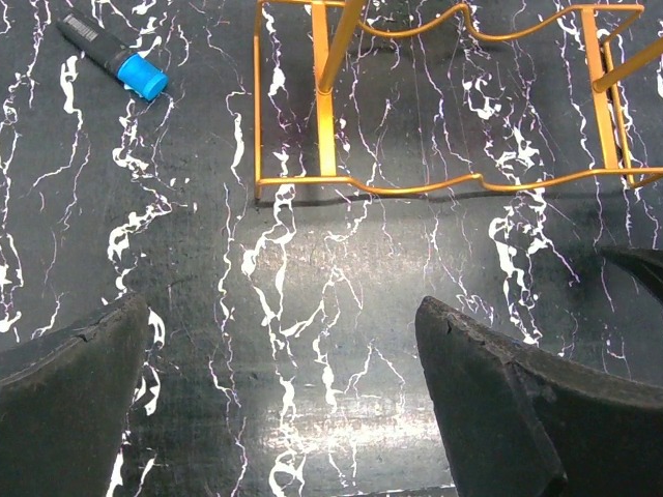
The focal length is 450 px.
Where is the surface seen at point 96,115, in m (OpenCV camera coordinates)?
(-0.197, -0.112, 0.358)

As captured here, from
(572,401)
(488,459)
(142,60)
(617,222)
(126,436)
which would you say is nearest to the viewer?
(572,401)

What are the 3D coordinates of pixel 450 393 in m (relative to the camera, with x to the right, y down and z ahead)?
(0.031, 0.039, 0.121)

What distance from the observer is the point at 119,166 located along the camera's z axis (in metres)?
0.35

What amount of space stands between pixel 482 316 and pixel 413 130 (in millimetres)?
171

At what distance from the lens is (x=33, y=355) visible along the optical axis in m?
0.09

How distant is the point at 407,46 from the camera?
421 millimetres

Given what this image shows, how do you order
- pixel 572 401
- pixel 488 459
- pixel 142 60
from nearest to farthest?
1. pixel 572 401
2. pixel 488 459
3. pixel 142 60

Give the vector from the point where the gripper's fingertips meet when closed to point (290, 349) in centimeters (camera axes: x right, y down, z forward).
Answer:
(-1.6, 6.1, 20.6)

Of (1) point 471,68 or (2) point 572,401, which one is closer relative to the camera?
(2) point 572,401

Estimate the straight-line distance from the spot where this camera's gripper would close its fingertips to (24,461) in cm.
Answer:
8.5

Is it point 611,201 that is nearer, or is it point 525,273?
point 525,273

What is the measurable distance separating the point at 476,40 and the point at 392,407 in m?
0.34

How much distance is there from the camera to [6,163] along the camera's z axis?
0.34 m

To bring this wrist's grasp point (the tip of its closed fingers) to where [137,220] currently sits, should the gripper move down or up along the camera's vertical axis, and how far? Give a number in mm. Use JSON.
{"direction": "up", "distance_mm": 42}

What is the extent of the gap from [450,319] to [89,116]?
0.36m

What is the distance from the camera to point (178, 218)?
356mm

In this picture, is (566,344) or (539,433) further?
(566,344)

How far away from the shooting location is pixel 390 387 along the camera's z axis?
0.36 m

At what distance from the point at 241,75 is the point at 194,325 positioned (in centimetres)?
21.9

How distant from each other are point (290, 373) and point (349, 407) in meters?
0.05

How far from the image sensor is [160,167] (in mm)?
360

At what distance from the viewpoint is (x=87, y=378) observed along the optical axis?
0.10m

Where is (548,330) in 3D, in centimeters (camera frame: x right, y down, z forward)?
(18.2, 7.0, 39.5)

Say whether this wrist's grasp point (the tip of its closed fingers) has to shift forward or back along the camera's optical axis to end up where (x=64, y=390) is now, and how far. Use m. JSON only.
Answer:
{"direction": "back", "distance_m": 0.059}

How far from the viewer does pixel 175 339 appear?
1.114 ft

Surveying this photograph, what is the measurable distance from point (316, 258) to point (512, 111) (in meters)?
0.23
